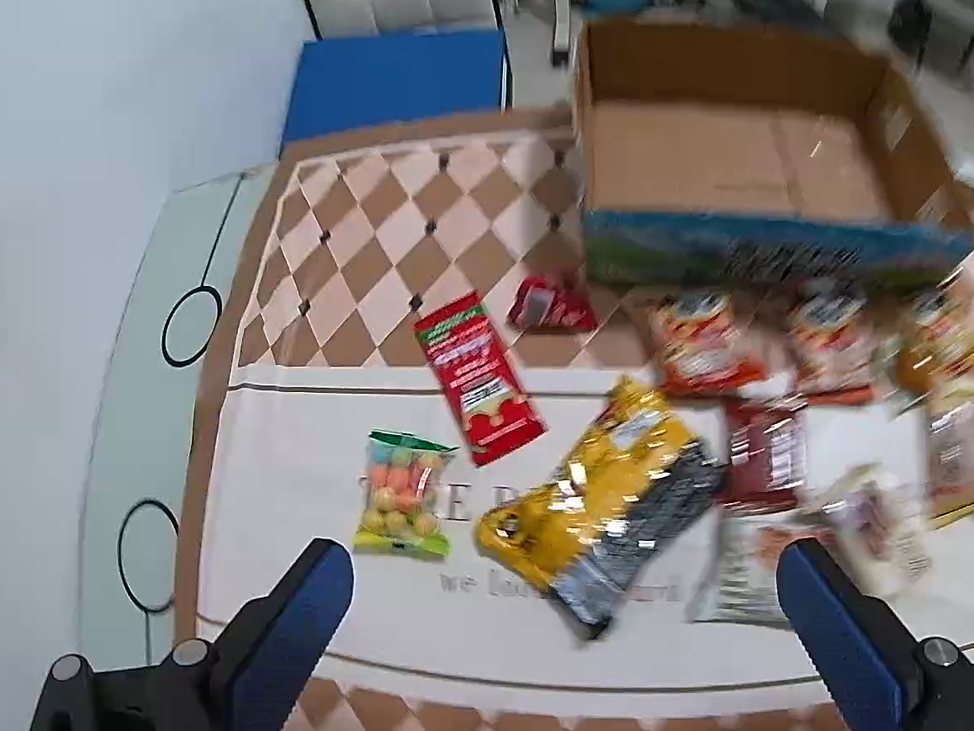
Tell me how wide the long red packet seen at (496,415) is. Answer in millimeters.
58 millimeters
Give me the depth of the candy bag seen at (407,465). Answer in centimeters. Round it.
40 centimeters
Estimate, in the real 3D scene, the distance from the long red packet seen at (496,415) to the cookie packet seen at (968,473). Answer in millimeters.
404 millimeters
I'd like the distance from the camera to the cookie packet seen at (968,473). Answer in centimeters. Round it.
35 centimeters
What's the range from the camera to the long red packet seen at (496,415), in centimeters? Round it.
41 centimeters
